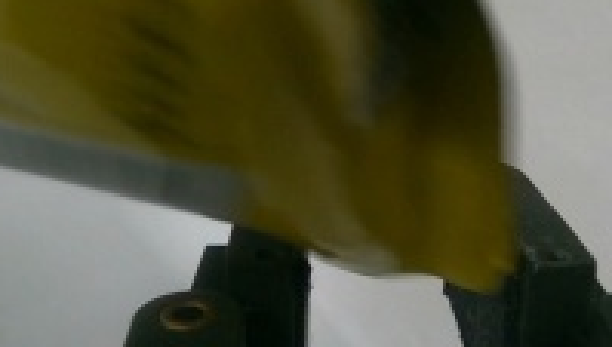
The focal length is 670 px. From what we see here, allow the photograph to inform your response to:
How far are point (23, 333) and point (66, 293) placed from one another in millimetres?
13

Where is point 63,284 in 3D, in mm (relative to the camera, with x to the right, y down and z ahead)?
(-60, 28, 168)

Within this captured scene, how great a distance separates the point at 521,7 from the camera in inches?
8.99

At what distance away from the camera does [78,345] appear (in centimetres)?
15.5

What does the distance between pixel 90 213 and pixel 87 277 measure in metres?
0.021

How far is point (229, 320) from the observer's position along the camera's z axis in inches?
2.81

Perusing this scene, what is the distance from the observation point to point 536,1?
0.756 ft

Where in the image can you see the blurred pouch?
[143,10]

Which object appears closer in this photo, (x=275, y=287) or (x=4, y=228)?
(x=275, y=287)

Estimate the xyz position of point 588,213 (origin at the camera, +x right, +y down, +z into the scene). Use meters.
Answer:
(0.071, 0.010, 0.165)

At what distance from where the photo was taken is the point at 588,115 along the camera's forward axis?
0.189 m

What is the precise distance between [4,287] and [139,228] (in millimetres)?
36

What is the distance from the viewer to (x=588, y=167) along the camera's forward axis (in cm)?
17.6

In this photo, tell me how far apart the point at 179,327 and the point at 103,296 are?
0.329 feet

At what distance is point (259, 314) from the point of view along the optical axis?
77 mm

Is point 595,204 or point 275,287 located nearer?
point 275,287

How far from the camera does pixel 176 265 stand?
0.549ft
